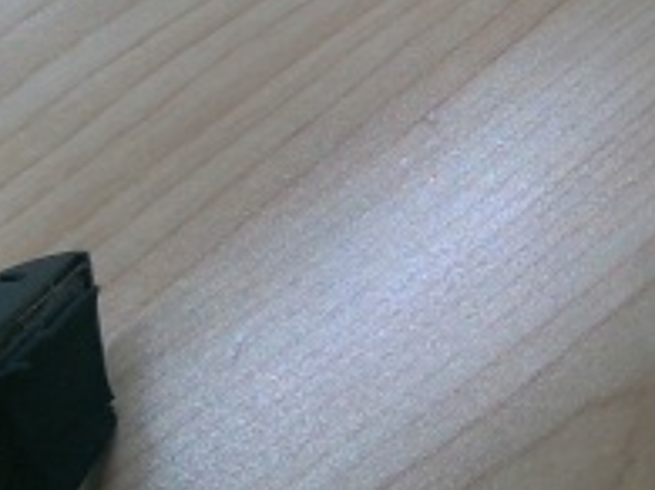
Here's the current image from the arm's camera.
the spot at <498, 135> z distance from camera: 0.122 m
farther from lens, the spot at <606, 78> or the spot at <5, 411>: The spot at <606, 78>
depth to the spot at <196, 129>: 0.124 m
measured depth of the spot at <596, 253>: 0.112 m
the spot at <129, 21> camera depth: 0.135 m
